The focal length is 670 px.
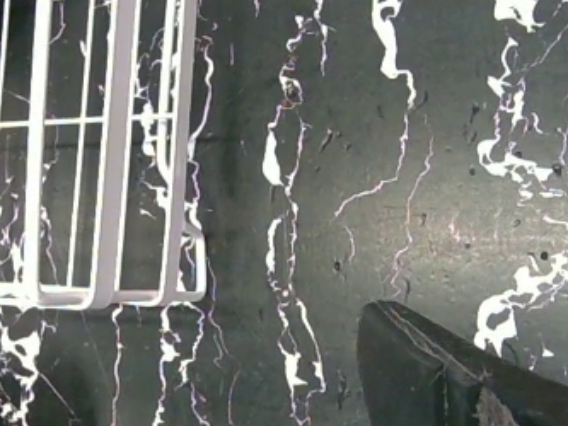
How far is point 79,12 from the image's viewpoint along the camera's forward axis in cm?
37.5

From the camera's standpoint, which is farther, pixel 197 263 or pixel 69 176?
pixel 69 176

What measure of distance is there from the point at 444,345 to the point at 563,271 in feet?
0.644

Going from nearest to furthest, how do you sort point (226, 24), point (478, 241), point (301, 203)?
1. point (478, 241)
2. point (301, 203)
3. point (226, 24)

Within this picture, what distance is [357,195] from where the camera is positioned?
0.318m

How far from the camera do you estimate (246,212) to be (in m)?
0.332

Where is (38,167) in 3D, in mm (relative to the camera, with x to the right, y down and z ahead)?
(-80, -15, 211)

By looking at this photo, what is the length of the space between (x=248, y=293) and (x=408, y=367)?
0.695 ft

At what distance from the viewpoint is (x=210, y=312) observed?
0.332 m

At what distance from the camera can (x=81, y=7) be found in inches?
14.76

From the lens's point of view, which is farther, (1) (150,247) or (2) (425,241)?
(1) (150,247)

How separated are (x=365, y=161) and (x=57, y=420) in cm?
21.3

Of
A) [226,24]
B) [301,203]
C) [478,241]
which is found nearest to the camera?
[478,241]

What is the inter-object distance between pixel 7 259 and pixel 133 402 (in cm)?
11.4

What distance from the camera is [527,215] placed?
0.297m

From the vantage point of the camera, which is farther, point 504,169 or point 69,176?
point 69,176

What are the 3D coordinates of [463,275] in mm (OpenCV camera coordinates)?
(77, 27, 301)

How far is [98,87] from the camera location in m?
0.366

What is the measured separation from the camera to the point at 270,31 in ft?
1.115

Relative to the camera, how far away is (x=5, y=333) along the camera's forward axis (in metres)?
0.366

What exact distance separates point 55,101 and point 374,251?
0.652 feet

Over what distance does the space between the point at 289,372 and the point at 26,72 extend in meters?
0.229

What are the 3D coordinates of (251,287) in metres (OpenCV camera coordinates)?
(-0.016, 0.036, 0.327)
